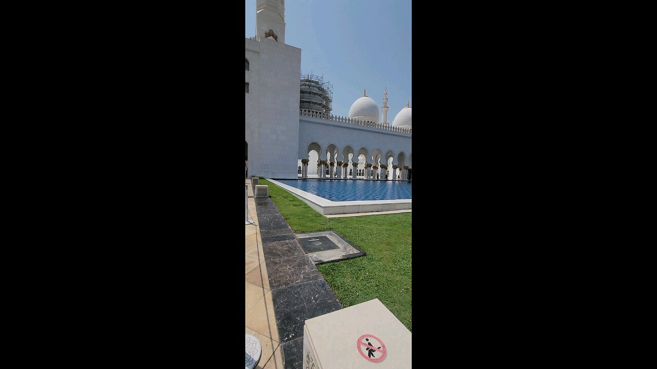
Along the camera's viewing axis, the concrete utility cover at pixel (327,247) is 4.95 m out.
The camera sees the marble paving stone at pixel (302,306) at a depth of 3.12 m.
Measured in 3D, the distance from the marble paving stone at pixel (302,306) to the concrete utility cover at pixel (327,247) is 1.87 m.
